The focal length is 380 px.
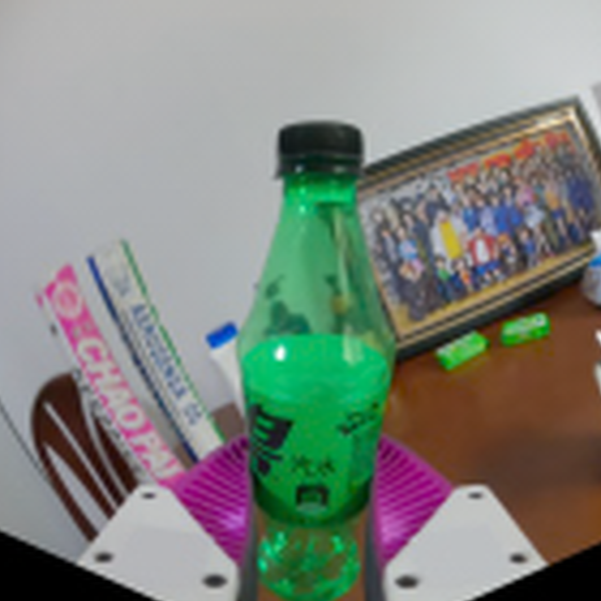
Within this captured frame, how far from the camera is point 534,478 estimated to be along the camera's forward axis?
0.939ft

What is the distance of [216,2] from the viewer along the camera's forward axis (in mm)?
617

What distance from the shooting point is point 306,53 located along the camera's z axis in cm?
63.5

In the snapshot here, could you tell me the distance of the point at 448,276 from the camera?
2.116 feet

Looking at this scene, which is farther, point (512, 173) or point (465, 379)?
point (512, 173)

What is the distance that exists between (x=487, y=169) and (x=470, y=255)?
0.563ft

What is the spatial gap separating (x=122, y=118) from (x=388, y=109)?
57.6cm

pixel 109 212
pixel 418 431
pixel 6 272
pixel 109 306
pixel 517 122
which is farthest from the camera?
pixel 6 272

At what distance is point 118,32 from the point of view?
2.122 feet

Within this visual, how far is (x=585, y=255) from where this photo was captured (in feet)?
1.923

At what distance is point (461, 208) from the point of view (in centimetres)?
63.1

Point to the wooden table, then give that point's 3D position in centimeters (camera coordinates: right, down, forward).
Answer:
(521,444), at (24.2, 16.1, 34.0)

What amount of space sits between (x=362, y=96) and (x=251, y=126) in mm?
228

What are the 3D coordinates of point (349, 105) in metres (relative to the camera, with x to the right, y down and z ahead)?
(0.093, -0.377, 0.654)

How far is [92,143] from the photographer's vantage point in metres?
0.722

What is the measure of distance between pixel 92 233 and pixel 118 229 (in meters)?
0.079

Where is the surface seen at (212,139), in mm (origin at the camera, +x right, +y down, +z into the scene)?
(-181, -326, 701)

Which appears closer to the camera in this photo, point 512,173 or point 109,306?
point 109,306
